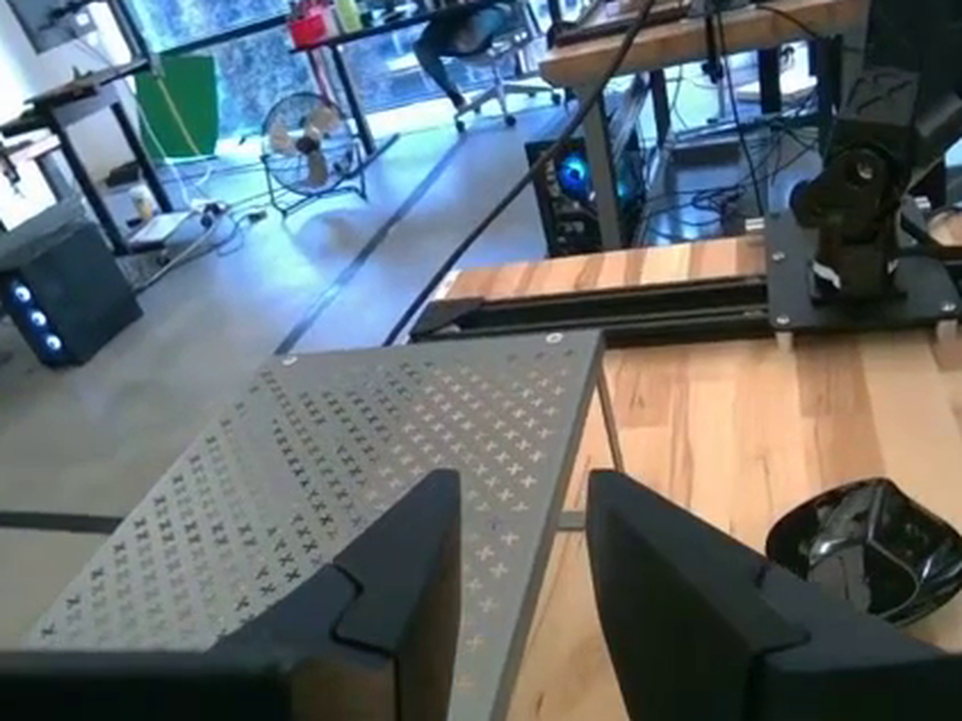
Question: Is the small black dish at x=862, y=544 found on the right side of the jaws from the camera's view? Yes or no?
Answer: Yes.

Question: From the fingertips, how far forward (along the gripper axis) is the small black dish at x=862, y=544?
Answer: 226 millimeters.

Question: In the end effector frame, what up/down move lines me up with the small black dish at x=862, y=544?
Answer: 151 millimeters down.

